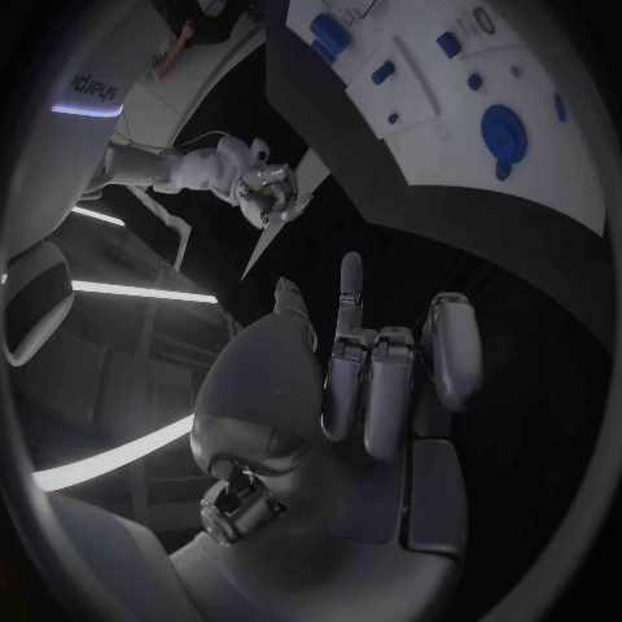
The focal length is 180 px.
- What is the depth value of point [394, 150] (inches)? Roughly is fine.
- 11 in.
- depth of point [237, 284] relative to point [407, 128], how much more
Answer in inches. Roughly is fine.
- 37 in.
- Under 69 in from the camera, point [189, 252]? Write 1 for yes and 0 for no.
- 1
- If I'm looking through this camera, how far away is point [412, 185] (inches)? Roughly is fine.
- 13 in.
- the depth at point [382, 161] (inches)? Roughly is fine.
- 14 in.
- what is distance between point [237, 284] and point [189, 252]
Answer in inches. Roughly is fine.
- 16 in.
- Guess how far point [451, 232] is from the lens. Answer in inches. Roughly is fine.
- 13 in.
